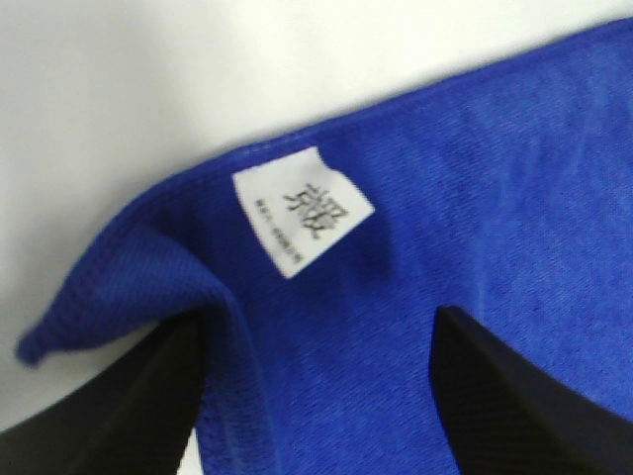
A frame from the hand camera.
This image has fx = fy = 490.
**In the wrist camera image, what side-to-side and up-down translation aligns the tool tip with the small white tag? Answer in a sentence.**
The gripper is lined up with the small white tag once it moves 0.3 cm left and 3.3 cm up.

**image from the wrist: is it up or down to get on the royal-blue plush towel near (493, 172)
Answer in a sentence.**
For the jaws to point directly at the royal-blue plush towel, the camera frame direction is up.

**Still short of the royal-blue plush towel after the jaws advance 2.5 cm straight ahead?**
Yes

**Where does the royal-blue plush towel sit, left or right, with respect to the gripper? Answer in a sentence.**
From the hand's current position, the royal-blue plush towel is to the right.

